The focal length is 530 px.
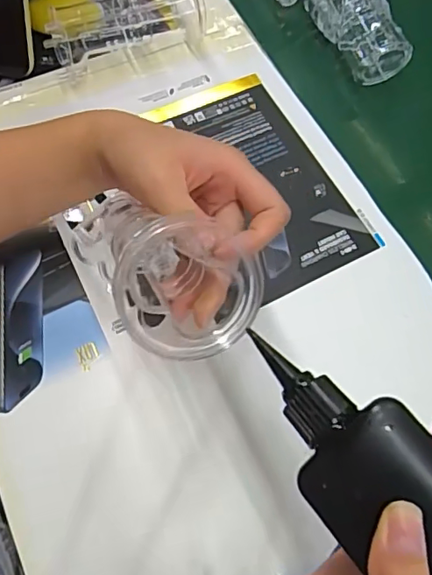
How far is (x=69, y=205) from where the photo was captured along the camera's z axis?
0.35 metres

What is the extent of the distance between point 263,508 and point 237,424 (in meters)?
0.05

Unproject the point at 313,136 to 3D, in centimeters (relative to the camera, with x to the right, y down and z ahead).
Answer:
(8.3, -13.4, 45.5)

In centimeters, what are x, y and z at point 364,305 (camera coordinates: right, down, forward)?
(11.0, 0.9, 41.0)

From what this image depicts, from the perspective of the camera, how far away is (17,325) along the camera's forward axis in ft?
1.24

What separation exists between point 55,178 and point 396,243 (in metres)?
0.26

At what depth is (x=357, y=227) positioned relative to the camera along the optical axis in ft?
1.40

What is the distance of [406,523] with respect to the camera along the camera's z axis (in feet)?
0.67

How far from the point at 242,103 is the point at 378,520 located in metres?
0.36

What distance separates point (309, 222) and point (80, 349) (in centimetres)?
20.0

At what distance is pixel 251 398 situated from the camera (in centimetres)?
36.0

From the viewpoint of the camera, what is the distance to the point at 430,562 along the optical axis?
20.3 centimetres

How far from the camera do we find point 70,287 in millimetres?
391

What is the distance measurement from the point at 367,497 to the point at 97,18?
0.41m

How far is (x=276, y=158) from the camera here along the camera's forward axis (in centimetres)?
44.4

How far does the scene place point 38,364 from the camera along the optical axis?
1.224 ft

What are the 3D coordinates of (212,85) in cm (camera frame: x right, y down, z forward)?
(-0.4, -18.8, 46.9)

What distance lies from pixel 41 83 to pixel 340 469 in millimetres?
395
